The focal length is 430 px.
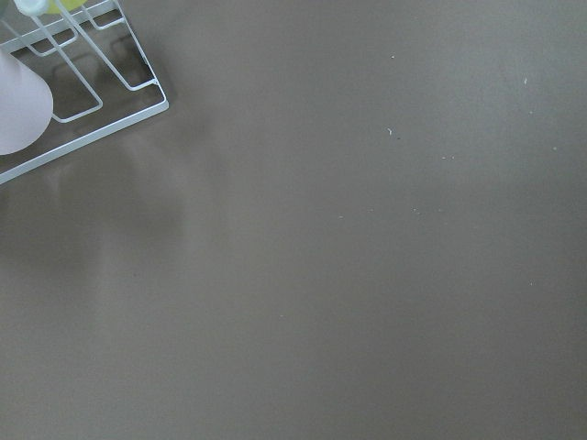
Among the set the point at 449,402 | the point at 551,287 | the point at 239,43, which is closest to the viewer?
the point at 449,402

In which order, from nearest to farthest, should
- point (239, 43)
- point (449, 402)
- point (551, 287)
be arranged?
point (449, 402) < point (551, 287) < point (239, 43)

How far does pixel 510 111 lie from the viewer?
455mm

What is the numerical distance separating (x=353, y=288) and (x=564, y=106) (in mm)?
307

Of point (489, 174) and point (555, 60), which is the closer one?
point (489, 174)

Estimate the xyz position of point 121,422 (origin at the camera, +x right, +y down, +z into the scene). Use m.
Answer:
(-0.150, 0.173, 0.369)

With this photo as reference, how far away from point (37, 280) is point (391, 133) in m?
0.370

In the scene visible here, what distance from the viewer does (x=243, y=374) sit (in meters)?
0.383

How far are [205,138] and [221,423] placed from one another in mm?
267

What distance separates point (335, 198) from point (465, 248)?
5.40 inches

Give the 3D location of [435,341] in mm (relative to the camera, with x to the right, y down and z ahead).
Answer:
(132, 111, 399)

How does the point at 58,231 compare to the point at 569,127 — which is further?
the point at 569,127

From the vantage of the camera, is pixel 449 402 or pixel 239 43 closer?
pixel 449 402

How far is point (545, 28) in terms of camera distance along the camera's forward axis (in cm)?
48.0

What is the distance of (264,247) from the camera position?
40.9cm

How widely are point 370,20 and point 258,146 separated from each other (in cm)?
19.2

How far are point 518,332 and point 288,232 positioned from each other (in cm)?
23.9

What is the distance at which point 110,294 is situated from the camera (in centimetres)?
39.2

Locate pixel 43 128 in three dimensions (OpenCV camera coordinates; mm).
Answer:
(-202, -76, 343)

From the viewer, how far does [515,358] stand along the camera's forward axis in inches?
15.73

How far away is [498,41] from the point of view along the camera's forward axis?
473mm

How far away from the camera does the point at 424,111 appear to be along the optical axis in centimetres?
44.9

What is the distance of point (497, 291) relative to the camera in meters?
0.413
